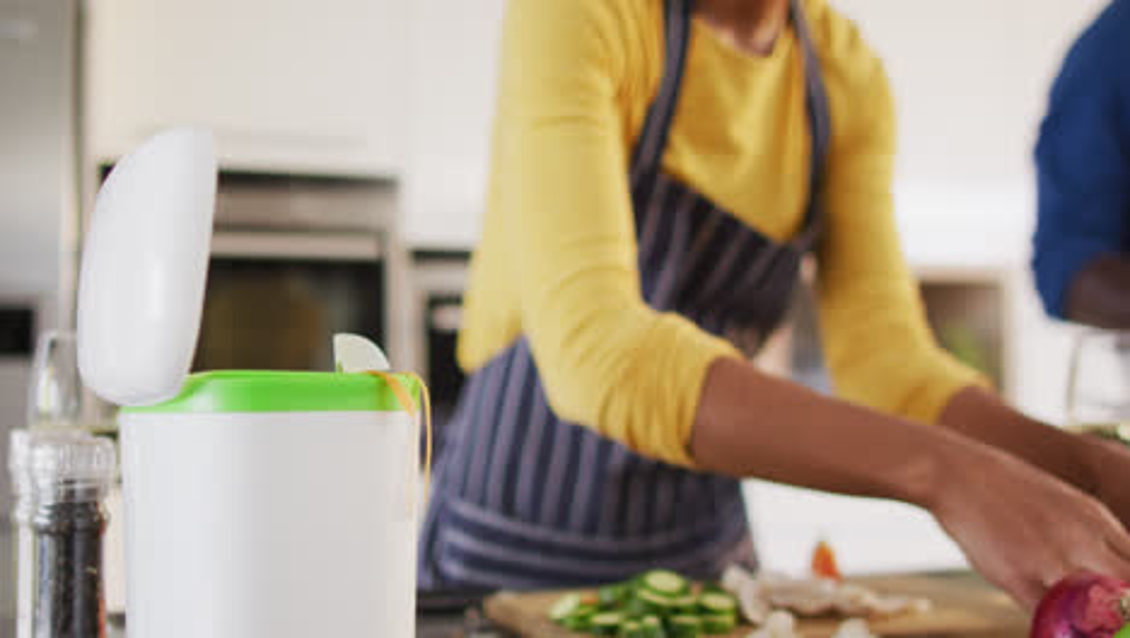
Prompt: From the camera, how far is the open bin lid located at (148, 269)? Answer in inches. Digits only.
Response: 42.8

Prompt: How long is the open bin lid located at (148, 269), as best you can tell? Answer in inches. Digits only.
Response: 6.9

